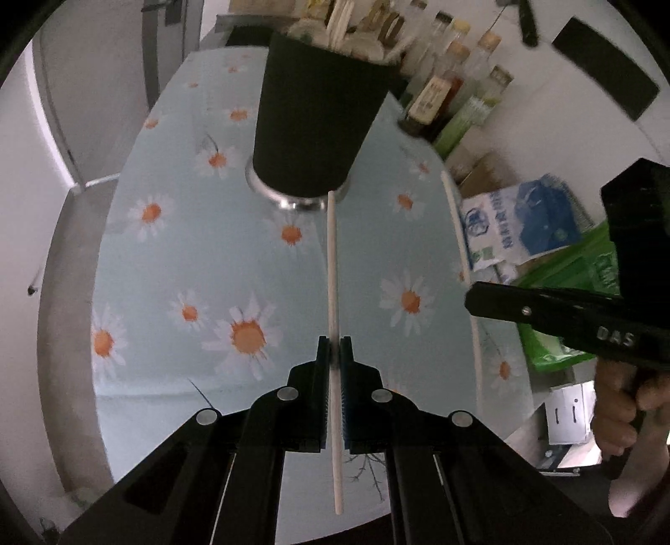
Q1. How far into the scene is point (493,123), counting from the camera in cm?
A1. Roughly 31.8 cm

Q2. Identify the one closer to the camera: point (124,303) or point (513,267).
A2. Point (124,303)

Q3. Can you tell how far point (474,329) is from the camera in cm?
A3. Roughly 26.3 cm

Q4. Estimate the camera's range to point (165,194). (in cm)
A4. Roughly 21.9 cm

